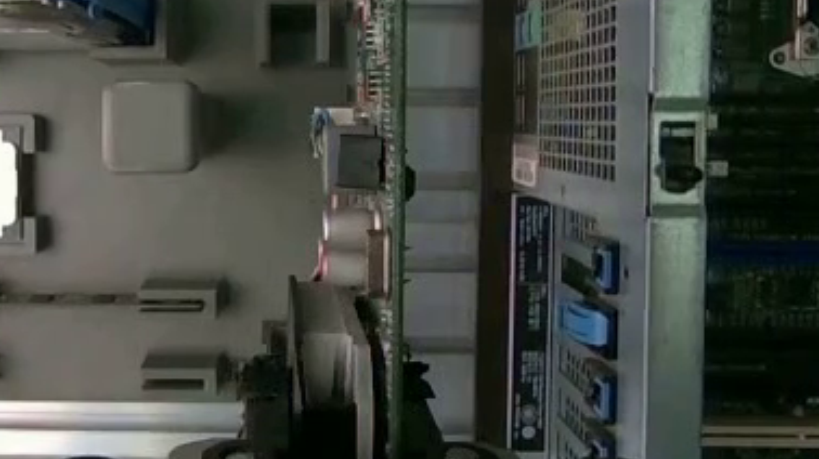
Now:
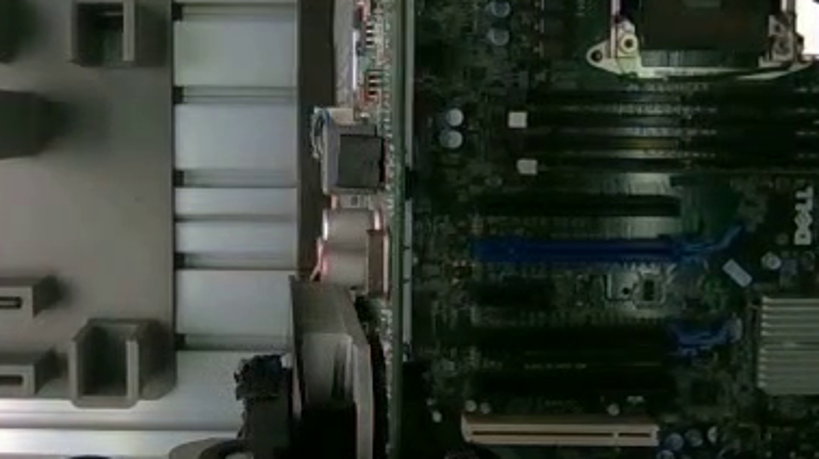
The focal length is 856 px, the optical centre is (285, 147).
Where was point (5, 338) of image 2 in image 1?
[172, 342]
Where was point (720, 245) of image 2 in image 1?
out of view
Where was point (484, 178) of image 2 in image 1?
hidden
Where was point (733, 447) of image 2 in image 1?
out of view
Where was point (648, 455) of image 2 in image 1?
out of view
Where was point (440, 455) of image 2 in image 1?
on the gripper
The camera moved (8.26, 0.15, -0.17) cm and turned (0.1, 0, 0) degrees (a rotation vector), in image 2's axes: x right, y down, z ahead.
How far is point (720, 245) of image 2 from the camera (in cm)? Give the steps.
Same point in image 1: out of view, so can't triangulate
Depth ≈ 38.2 cm
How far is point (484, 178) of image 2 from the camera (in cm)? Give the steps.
Same point in image 1: hidden, so can't triangulate
Depth ≈ 38.8 cm
